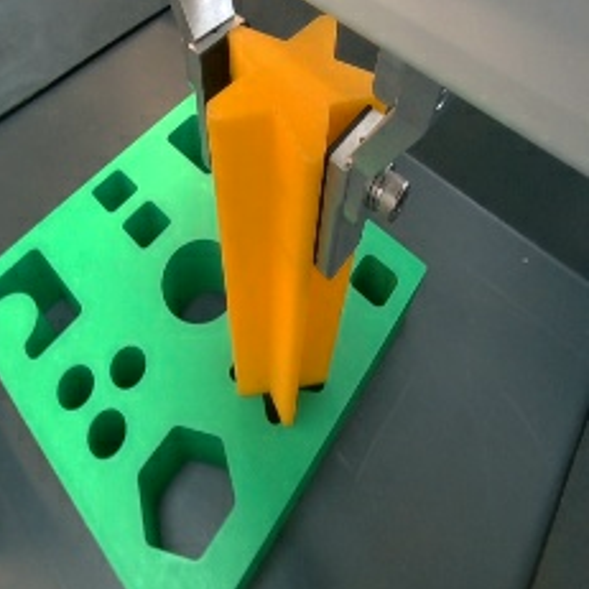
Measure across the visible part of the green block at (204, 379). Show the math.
Actual span ≈ 23.7 cm
Edge pixels: (12, 248), (318, 456)
Span in pixels = √((318 − 12)² + (456 − 248)²) = 370 px
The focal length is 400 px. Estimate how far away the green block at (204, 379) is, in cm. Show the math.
Distance = focal length × actual span / span in pixels = 400 × 23.7 / 370 = 25.6 cm
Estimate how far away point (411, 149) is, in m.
0.390
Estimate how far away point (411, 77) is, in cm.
9.0
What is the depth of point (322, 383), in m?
0.238
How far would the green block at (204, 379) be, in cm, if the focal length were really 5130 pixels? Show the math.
Distance = focal length × actual span / span in pixels = 5130 × 23.7 / 370 = 328.6 cm
